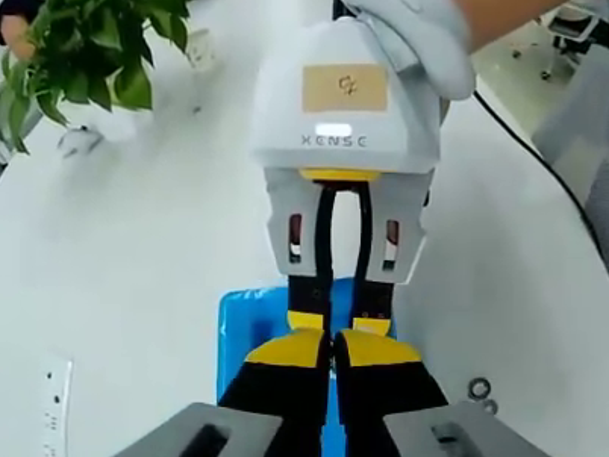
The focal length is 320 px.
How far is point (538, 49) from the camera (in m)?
2.03
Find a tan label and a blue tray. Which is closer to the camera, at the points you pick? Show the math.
Tan label: pixel (340, 87), depth ≈ 9.2 cm
Blue tray: pixel (252, 313), depth ≈ 23.7 cm
Depths: 9.2 < 23.7
Answer: tan label
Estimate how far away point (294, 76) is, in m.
0.09
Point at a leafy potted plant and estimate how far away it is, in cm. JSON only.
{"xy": [90, 59], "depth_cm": 32.8}
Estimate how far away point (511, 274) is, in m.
0.25
